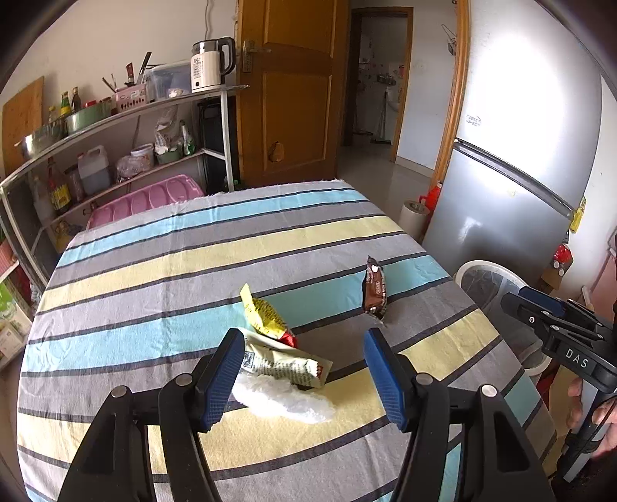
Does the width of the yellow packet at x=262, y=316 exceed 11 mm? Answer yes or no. yes
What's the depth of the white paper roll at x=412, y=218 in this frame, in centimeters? Maybe 97 cm.
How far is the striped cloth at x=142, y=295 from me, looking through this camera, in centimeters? 22 cm or so.
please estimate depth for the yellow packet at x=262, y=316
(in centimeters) 18 cm or so.
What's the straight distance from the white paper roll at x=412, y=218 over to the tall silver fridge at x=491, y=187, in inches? It's about 17 in.
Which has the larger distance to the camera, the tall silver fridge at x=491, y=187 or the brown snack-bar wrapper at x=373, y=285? The tall silver fridge is further.
